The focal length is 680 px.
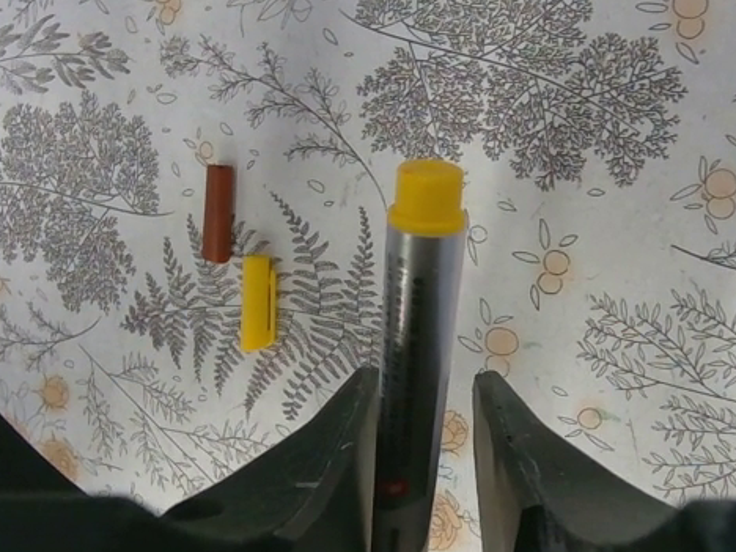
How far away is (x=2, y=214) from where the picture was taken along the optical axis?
375mm

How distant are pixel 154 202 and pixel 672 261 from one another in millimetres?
228

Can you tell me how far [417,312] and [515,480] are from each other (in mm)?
33

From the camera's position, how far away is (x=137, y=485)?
1.146ft

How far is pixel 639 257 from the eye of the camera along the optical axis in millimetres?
229

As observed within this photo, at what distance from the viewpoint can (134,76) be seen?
1.068 ft

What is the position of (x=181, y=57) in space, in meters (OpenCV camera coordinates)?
(-0.081, -0.096, 0.312)

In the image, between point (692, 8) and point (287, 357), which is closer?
point (692, 8)

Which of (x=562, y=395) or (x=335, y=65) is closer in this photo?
(x=562, y=395)

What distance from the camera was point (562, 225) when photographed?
0.788 feet

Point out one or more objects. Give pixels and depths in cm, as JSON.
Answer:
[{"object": "loose yellow cap", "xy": [257, 299], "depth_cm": 29.3}, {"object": "loose brown cap", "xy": [217, 214], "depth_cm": 29.9}]

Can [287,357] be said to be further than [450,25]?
Yes

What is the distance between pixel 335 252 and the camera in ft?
0.933

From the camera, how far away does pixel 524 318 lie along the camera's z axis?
250 millimetres

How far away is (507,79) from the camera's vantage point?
0.245 meters

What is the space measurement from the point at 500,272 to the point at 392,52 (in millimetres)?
95

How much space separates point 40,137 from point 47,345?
106 mm

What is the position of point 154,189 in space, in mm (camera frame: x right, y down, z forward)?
(-97, -40, 326)
